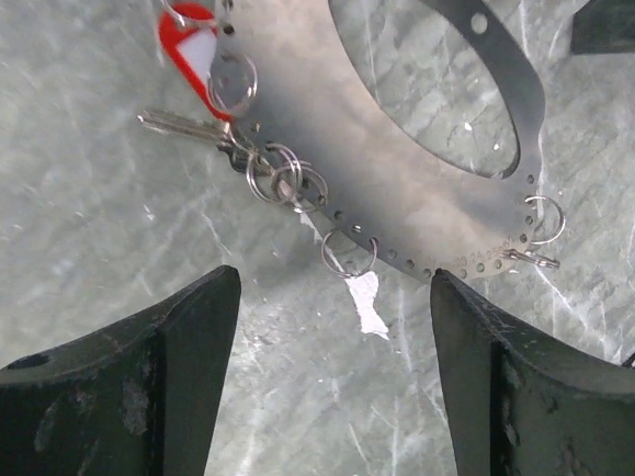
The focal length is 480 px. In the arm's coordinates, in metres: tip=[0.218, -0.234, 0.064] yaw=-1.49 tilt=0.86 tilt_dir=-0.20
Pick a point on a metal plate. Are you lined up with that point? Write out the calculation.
Metal plate: at (442, 215)
Where the gripper would land if lowered vertically: (300, 251)
Error right in the image ≈ 0.063 m
Error up in the image ≈ 0.015 m
Image right, in the arm's axes = (cos(yaw), sin(yaw)) = (cos(-1.49), sin(-1.49)) = (0.081, -0.997)
Image up, in the arm's axes = (-sin(yaw), cos(yaw)) = (0.997, 0.081)
Move = error right × image right + error up × image up = 0.063 × (0.081, -0.997) + 0.015 × (0.997, 0.081) = (0.020, -0.062) m
Target = tip + move = (0.218, -0.234) + (0.020, -0.062) = (0.238, -0.296) m
Length of the move = √(0.020² + (-0.062)²) = 0.065 m
Lined up (within 0.02 m)? 0.065 ≥ 0.02, so no
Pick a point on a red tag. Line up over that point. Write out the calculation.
Red tag: at (188, 43)
Where the gripper would land if lowered vertically: (300, 251)
Error right in the image ≈ -0.044 m
Error up in the image ≈ 0.080 m
Image right, in the arm's axes = (cos(yaw), sin(yaw)) = (cos(-1.49), sin(-1.49)) = (0.081, -0.997)
Image up, in the arm's axes = (-sin(yaw), cos(yaw)) = (0.997, 0.081)
Move = error right × image right + error up × image up = -0.044 × (0.081, -0.997) + 0.080 × (0.997, 0.081) = (0.076, 0.050) m
Target = tip + move = (0.218, -0.234) + (0.076, 0.050) = (0.294, -0.184) m
Length of the move = √(0.076² + 0.050²) = 0.091 m
Lined up to begin with (within 0.02 m)? 0.091 ≥ 0.02, so no
